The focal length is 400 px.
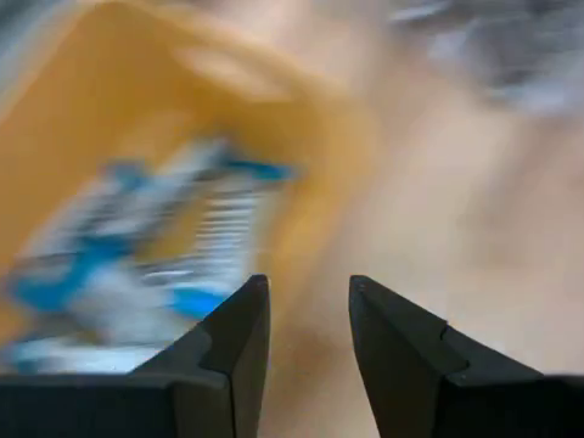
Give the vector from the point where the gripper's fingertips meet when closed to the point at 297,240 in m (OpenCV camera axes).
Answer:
(-0.003, -0.009, 0.103)

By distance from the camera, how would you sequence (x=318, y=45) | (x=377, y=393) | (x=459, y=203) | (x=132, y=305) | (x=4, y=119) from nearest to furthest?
(x=377, y=393) < (x=4, y=119) < (x=132, y=305) < (x=459, y=203) < (x=318, y=45)

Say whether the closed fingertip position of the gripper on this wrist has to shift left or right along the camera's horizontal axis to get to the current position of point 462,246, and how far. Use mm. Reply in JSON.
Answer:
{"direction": "right", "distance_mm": 86}

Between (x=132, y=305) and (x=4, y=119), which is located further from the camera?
(x=132, y=305)

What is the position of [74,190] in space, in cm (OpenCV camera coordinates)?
(-11.5, -1.5, 20.3)

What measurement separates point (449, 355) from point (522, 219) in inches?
7.22

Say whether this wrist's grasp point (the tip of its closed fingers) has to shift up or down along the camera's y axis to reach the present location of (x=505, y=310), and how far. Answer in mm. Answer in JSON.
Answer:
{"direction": "down", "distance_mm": 27}

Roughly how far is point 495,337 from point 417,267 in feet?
0.17

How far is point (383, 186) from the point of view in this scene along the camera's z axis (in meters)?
0.22

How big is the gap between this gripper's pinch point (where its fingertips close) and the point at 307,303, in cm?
10.4

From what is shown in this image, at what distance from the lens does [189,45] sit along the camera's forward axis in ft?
0.59

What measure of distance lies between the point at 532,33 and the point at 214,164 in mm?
192

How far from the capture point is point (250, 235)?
0.672 feet

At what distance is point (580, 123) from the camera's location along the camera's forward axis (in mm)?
227

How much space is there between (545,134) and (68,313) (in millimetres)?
272

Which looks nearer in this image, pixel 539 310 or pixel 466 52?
pixel 539 310

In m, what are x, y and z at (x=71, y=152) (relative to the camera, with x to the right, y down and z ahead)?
(-0.109, -0.033, 0.190)

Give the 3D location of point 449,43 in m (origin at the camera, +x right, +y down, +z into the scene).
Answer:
(0.094, -0.106, 0.241)

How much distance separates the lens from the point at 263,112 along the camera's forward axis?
0.667ft

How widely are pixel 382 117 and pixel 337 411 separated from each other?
16.3 cm

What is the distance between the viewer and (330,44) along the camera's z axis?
0.24 metres

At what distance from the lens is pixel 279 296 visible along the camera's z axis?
0.20 meters

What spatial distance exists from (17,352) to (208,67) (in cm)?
16.7

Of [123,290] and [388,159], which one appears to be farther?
[388,159]

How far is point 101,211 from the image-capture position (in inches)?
8.10

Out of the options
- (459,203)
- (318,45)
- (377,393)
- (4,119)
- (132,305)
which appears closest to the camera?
(377,393)

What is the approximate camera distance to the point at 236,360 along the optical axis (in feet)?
0.20
